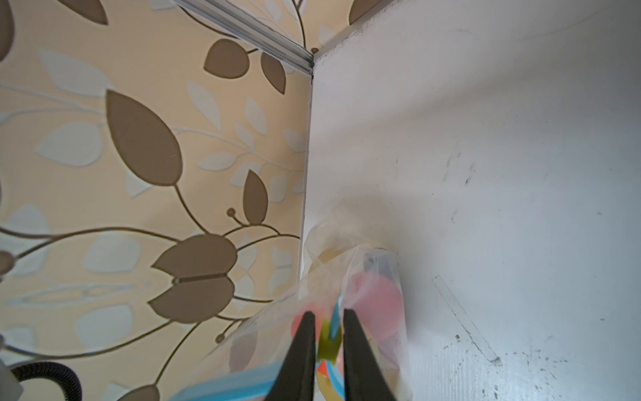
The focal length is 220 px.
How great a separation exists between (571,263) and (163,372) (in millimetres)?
575

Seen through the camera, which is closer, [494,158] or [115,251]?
[494,158]

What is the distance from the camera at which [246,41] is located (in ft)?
1.573

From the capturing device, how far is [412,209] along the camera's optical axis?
11.81 inches

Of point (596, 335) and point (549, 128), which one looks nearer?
point (596, 335)

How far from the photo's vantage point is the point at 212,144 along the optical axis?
1.433ft

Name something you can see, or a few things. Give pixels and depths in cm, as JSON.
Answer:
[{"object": "yellow slider", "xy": [327, 338], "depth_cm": 8.2}]

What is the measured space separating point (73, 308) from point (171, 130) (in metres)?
0.279

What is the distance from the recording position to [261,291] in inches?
19.73

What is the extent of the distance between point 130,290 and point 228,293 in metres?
0.157

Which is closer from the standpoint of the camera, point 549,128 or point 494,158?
point 549,128

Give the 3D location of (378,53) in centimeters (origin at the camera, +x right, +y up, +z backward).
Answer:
(8.1, 21.9, -37.1)

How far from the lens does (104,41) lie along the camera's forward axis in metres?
0.339

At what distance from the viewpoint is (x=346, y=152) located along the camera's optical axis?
1.332 feet

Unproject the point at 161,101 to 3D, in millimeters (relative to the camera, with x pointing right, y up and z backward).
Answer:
(-287, 150, -384)

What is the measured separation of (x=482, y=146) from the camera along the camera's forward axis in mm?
246

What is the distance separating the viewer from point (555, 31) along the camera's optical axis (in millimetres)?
209

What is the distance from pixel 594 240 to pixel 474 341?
0.136 meters
